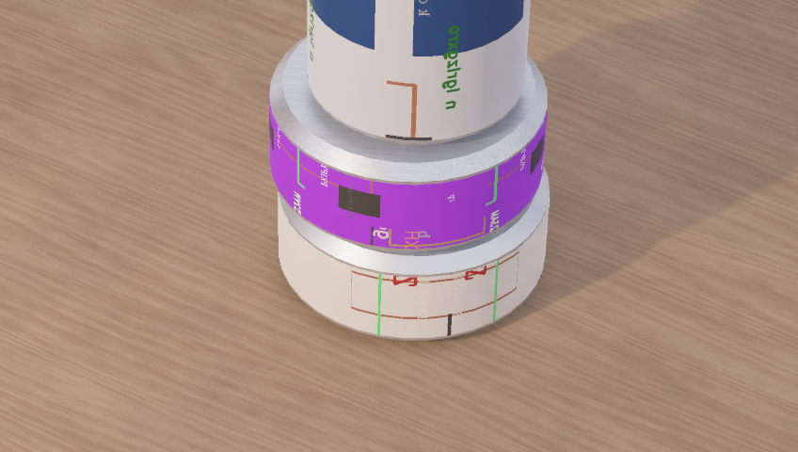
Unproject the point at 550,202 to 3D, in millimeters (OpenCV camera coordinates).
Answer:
(50, -8, 937)

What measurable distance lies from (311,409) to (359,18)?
12.3 cm

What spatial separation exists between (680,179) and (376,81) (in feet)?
0.52

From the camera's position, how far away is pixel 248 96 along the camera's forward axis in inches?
38.42

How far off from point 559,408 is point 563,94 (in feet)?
0.51

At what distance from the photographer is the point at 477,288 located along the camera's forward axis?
87.1 centimetres

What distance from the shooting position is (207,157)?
0.95 meters

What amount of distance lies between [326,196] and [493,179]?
5.0 centimetres

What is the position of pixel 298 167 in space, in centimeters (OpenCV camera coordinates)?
(-3.0, -1.8, 85.6)

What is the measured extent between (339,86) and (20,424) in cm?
13.9

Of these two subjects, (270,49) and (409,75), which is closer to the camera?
(409,75)

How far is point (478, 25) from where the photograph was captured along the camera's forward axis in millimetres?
818

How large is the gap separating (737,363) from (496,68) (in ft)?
0.41

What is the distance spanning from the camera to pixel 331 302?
0.88m

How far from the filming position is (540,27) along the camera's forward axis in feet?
3.31

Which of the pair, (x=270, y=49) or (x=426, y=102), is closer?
(x=426, y=102)

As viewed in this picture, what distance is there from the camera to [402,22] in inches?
31.98

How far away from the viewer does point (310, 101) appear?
33.91 inches

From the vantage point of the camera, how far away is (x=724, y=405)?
86.6 cm

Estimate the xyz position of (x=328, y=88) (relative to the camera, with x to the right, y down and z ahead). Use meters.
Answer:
(-0.021, -0.041, 0.844)

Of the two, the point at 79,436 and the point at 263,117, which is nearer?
the point at 79,436
